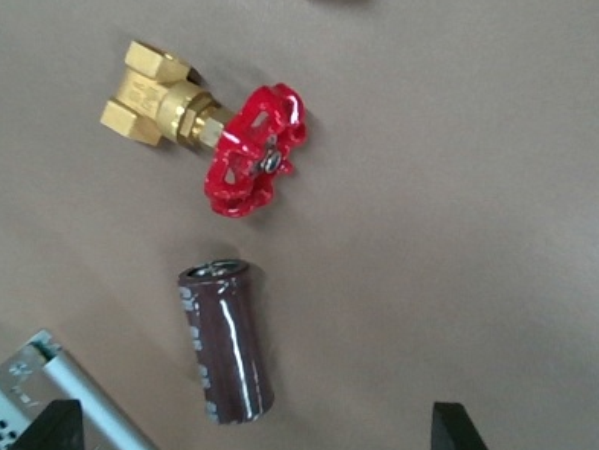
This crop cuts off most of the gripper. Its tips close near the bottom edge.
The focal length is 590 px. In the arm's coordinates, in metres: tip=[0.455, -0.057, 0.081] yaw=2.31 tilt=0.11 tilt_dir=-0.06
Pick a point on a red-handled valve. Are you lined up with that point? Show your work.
Red-handled valve: at (214, 128)
Where the gripper would land: (287, 318)
Error right in the image ≈ -0.022 m
Error up in the image ≈ 0.083 m
Image right, in the arm's axes = (cos(yaw), sin(yaw)) = (cos(2.31), sin(2.31)) = (-0.674, 0.739)
Image up, in the arm's axes = (-sin(yaw), cos(yaw)) = (-0.739, -0.674)
Move = error right × image right + error up × image up = -0.022 × (-0.674, 0.739) + 0.083 × (-0.739, -0.674) = (-0.047, -0.072) m
New position = tip + move = (0.455, -0.057) + (-0.047, -0.072) = (0.408, -0.129) m
Length of the move = √((-0.047)² + (-0.072)²) = 0.086 m
Lined up (within 0.02 m)? 0.086 ≥ 0.02, so no
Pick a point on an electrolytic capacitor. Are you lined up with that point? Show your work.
Electrolytic capacitor: at (224, 342)
Where the gripper would land: (287, 318)
Error right in the image ≈ -0.022 m
Error up in the image ≈ 0.000 m
Image right, in the arm's axes = (cos(yaw), sin(yaw)) = (cos(2.31), sin(2.31)) = (-0.674, 0.739)
Image up, in the arm's axes = (-sin(yaw), cos(yaw)) = (-0.739, -0.674)
Move = error right × image right + error up × image up = -0.022 × (-0.674, 0.739) + 0.000 × (-0.739, -0.674) = (0.015, -0.016) m
New position = tip + move = (0.455, -0.057) + (0.015, -0.016) = (0.470, -0.073) m
Length of the move = √(0.015² + (-0.016)²) = 0.022 m
Lined up (within 0.02 m)? 0.022 ≥ 0.02, so no
